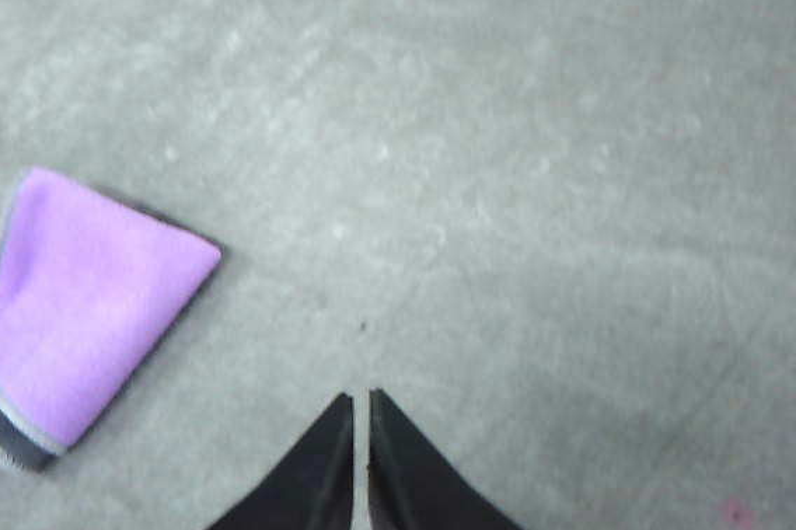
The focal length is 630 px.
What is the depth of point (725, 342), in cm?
25.2
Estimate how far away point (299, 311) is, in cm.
30.4
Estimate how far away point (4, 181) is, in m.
0.404
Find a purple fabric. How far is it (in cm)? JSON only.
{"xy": [93, 276], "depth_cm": 31.3}
